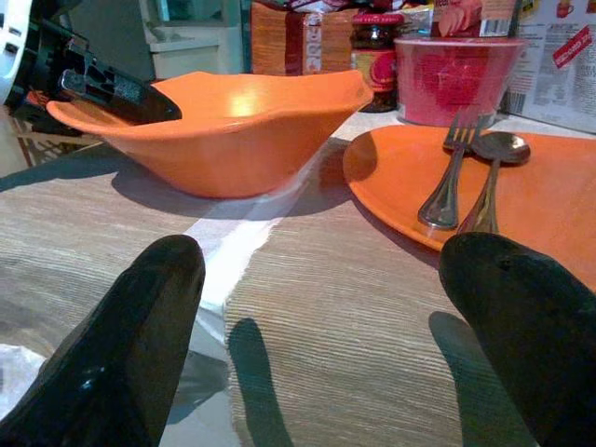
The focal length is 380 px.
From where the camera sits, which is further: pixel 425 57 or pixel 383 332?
pixel 425 57

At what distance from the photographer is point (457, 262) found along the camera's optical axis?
92 millimetres

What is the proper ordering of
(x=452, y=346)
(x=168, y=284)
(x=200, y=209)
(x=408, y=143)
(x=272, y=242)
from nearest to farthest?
(x=168, y=284) < (x=452, y=346) < (x=272, y=242) < (x=200, y=209) < (x=408, y=143)

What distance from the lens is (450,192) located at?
0.695 feet

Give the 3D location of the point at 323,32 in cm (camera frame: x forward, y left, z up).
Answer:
(47.7, -3.3, 24.1)

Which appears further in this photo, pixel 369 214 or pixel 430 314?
pixel 369 214

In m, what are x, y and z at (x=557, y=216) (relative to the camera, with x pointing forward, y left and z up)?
(0.196, -0.136, 0.002)

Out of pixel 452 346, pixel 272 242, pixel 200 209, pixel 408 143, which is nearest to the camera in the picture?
pixel 452 346

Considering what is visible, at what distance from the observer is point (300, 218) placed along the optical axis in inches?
8.09

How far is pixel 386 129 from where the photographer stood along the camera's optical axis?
306 mm

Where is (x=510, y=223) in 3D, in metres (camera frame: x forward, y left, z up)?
(0.189, -0.108, -0.001)

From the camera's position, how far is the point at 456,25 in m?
0.344

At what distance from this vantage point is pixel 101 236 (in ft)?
0.621

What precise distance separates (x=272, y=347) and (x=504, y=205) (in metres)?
0.153

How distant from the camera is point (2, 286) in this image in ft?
0.593

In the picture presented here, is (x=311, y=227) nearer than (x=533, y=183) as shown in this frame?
Yes

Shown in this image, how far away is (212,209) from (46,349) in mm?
111

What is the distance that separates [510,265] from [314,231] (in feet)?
0.401

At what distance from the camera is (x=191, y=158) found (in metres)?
0.171

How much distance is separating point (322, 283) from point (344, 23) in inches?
16.25

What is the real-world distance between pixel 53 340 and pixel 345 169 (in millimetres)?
184

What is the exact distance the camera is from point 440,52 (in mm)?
345

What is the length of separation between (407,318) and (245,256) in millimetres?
76
